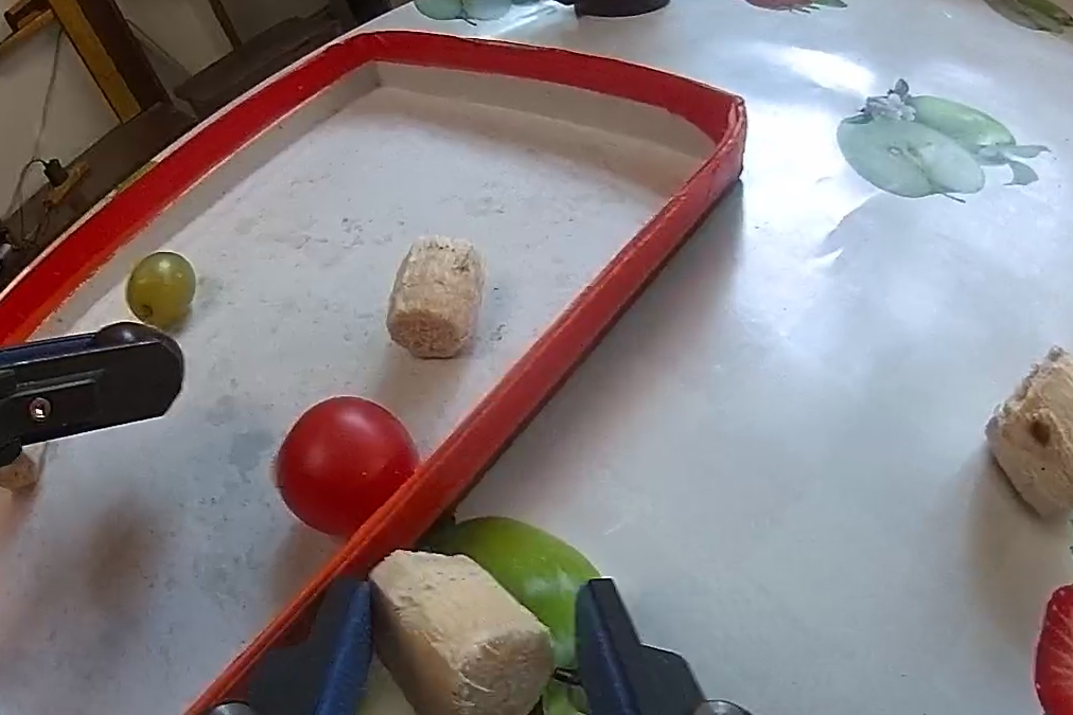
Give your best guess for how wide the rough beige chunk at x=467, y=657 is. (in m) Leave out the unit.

0.026

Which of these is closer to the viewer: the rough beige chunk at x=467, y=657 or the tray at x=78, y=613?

rough beige chunk

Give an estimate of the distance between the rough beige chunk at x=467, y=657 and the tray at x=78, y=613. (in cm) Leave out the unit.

12.7

